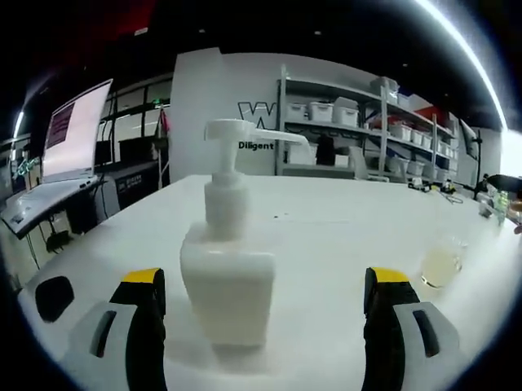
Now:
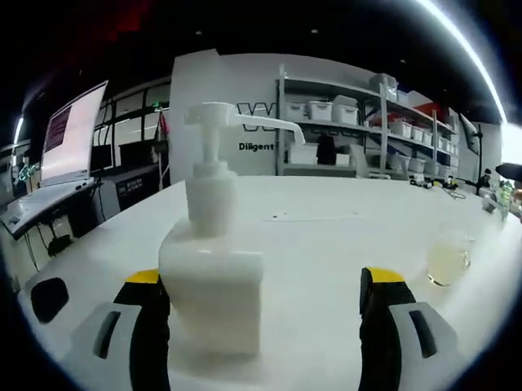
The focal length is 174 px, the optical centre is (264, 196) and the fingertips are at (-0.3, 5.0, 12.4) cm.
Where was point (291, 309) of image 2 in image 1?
[297, 306]
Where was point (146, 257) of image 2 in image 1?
[150, 256]
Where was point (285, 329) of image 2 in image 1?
[292, 324]
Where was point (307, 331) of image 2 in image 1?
[312, 327]
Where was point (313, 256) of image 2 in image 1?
[315, 256]
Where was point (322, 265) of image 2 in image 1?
[324, 266]
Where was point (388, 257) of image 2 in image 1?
[387, 258]
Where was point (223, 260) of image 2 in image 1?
[239, 260]
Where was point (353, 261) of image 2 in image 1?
[353, 262]
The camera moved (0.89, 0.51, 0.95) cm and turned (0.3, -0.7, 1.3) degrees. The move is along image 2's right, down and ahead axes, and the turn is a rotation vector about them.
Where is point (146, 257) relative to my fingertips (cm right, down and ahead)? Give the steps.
Match in image 1: (150, 256)
Lens distortion: too large to triangulate
Estimated depth ≈ 23.2 cm
Right of the camera ≈ -20.3 cm
Down from the camera ≈ 10.6 cm
Offset = (right, down, depth) - fingertips = (-20.3, 10.6, 23.2) - (-0.3, 5.0, 12.4) = (-20.0, 5.6, 10.8) cm
Would closing now pinch that exact spot? no
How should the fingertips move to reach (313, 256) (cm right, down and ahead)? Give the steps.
Match in image 1: (315, 256)
Lens distortion: small
Corrected for the turn = (315, 256) rotated by (-0.3, 0.7, -1.3) degrees = (319, 256)
Shift in x = 319 - 313 = 6 px, too small to triangulate
Estimated depth ≈ 26.4 cm
Right of the camera ≈ 8.0 cm
Down from the camera ≈ 9.8 cm
Offset = (right, down, depth) - fingertips = (8.0, 9.8, 26.4) - (-0.3, 5.0, 12.4) = (8.3, 4.8, 14.0) cm
Would closing now pinch that exact spot? no
